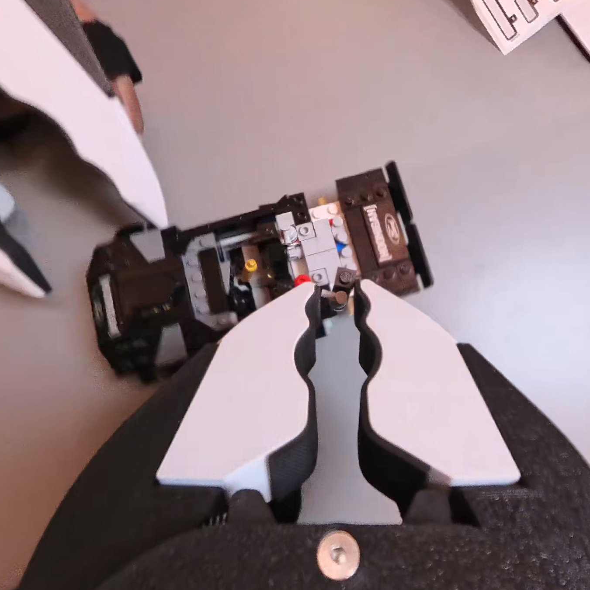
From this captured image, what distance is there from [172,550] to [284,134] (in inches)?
8.15

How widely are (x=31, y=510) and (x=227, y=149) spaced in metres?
0.22

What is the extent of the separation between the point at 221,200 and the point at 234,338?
0.433 ft

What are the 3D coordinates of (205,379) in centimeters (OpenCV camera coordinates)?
(-2.0, 2.0, 8.7)

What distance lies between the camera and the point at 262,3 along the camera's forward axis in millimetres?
229

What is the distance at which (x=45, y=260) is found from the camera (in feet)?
0.73

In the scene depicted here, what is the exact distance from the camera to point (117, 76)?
183 mm

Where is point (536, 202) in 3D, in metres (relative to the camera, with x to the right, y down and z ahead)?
(0.134, -0.051, 0.181)

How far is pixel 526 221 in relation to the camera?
0.18 meters

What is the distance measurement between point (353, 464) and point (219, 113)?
21.3 cm

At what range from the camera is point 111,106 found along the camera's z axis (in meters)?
0.16

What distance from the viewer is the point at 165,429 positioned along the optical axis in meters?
0.07

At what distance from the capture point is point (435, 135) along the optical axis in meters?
0.20

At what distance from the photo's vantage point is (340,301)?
15.0 cm

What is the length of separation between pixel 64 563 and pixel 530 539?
0.07m

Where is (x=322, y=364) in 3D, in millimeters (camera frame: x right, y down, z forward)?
(16, 38, 186)

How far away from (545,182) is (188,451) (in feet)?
0.71

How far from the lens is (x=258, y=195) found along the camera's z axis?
0.21 m
